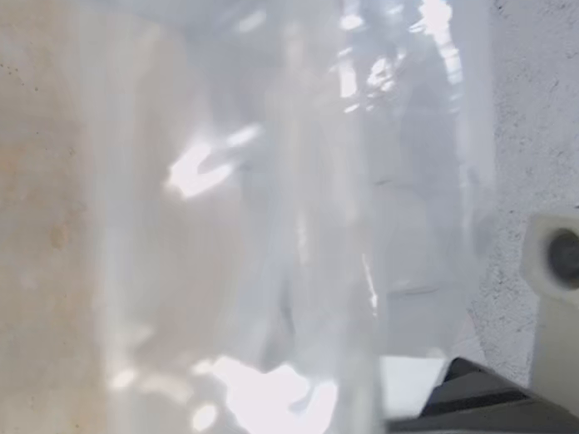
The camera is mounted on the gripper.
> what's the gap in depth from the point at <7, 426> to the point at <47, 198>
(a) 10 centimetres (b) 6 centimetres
a
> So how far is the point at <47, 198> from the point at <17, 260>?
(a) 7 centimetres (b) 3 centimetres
a
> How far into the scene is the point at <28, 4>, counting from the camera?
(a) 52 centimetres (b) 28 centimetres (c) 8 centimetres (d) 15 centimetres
a
